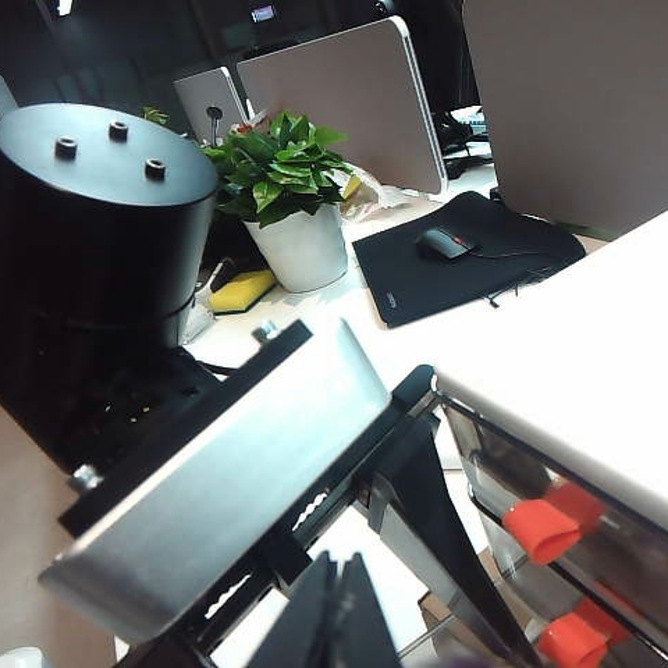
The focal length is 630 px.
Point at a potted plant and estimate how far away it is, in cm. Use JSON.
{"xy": [277, 170], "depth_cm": 87.7}
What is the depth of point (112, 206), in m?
0.171
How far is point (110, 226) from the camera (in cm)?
17.4
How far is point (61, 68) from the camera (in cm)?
422.1
